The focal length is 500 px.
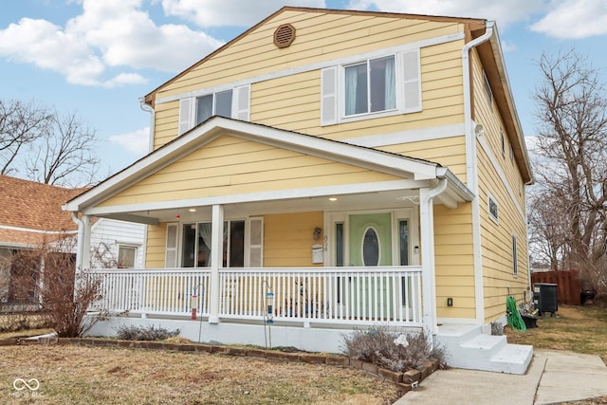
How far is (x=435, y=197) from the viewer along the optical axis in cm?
796

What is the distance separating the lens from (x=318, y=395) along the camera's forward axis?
208 inches

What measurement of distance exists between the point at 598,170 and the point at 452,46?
1563cm

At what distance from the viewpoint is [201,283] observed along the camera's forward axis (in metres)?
9.08

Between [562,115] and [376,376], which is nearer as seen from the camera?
[376,376]

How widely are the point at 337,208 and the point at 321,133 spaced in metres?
1.63

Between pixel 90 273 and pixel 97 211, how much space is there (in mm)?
1272

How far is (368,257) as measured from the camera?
9.80m

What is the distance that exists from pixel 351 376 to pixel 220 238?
3.73 meters

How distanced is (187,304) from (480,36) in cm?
735

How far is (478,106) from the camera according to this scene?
9656 millimetres

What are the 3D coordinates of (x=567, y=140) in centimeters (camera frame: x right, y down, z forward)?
(1306, -305, 2470)

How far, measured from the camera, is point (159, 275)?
948 cm

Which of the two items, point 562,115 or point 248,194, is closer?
point 248,194

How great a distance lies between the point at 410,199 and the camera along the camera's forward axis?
8.50 m

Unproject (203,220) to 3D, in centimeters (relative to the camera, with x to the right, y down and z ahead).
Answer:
(-237, 43, 1184)

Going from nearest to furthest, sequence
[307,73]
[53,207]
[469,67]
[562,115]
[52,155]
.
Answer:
[469,67], [307,73], [53,207], [562,115], [52,155]

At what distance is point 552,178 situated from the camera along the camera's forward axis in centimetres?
2494

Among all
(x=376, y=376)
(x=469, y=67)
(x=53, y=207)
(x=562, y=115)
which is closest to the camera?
(x=376, y=376)

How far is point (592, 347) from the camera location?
29.5 feet

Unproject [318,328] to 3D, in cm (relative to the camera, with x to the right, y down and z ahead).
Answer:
(23, 200, 793)

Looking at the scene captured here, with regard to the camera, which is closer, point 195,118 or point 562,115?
point 195,118

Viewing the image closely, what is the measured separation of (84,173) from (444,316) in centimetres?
2836
